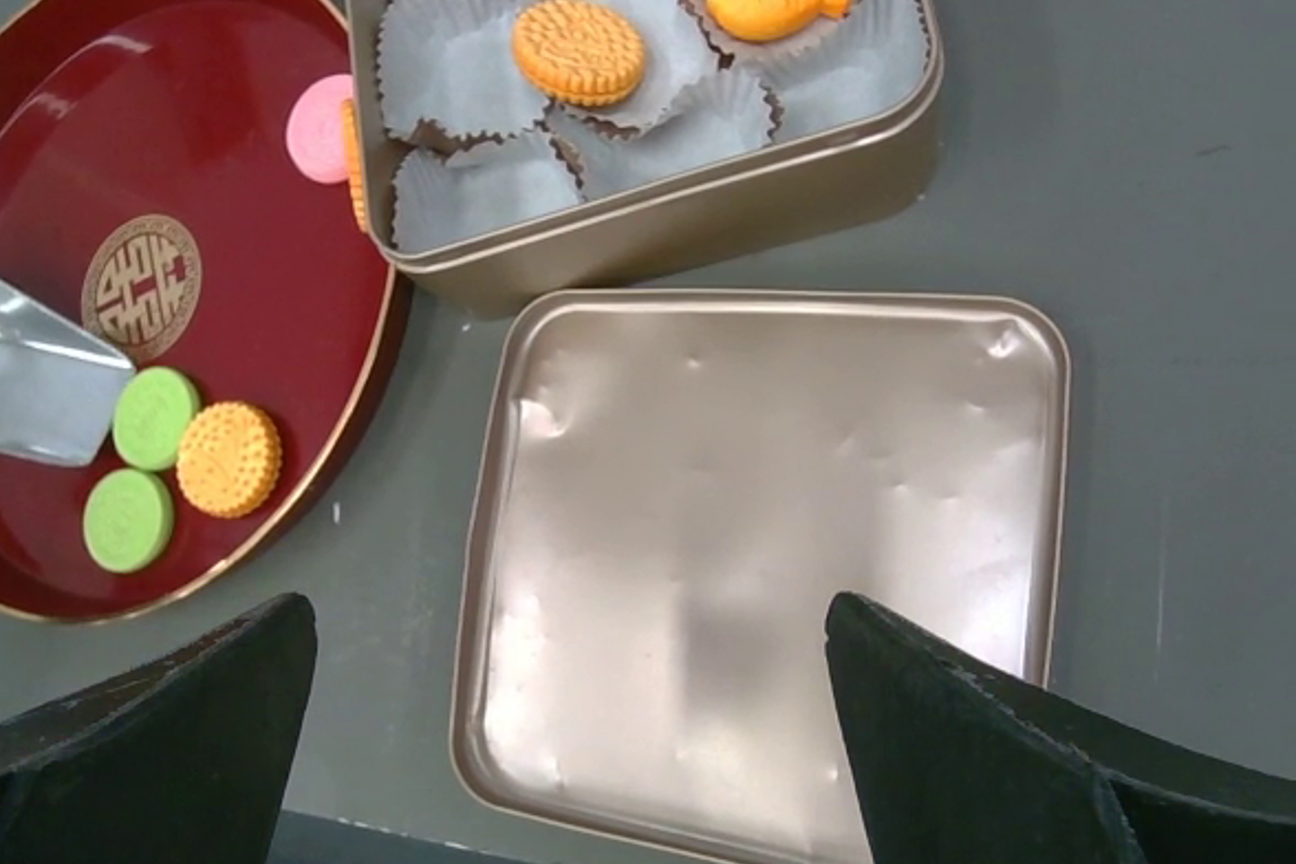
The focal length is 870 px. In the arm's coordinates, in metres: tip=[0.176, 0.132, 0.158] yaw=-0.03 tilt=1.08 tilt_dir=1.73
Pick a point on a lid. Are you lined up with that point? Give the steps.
Lid: pixel (768, 534)
Going straight down, the gripper lands at: (727, 633)
Error right in the image: about 0.014 m
Error up in the image: about 0.032 m
Image right, in the arm's axes = (cos(yaw), sin(yaw)) = (cos(-0.03), sin(-0.03)) = (1.000, -0.030)
Image up, in the arm's axes = (-sin(yaw), cos(yaw)) = (0.030, 1.000)
Move = error right * image right + error up * image up = 0.014 * (1.000, -0.030) + 0.032 * (0.030, 1.000) = (0.015, 0.032) m
Goal = tip + move = (0.176, 0.132) + (0.015, 0.032) = (0.191, 0.164) m
Length of the move = sqrt(0.015^2 + 0.032^2) = 0.035 m
Lined up (within 0.02 m)? 0.035 >= 0.02, so no
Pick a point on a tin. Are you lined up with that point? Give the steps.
Tin: pixel (657, 208)
Going straight down, the gripper lands at: (727, 633)
Error right in the image: about -0.009 m
Error up in the image: about 0.130 m
Image right, in the arm's axes = (cos(yaw), sin(yaw)) = (cos(-0.03), sin(-0.03)) = (1.000, -0.030)
Image up, in the arm's axes = (-sin(yaw), cos(yaw)) = (0.030, 1.000)
Move = error right * image right + error up * image up = -0.009 * (1.000, -0.030) + 0.130 * (0.030, 1.000) = (-0.005, 0.130) m
Goal = tip + move = (0.176, 0.132) + (-0.005, 0.130) = (0.171, 0.262) m
Length of the move = sqrt((-0.005)^2 + 0.130^2) = 0.130 m
Lined up (within 0.02 m)? 0.130 >= 0.02, so no
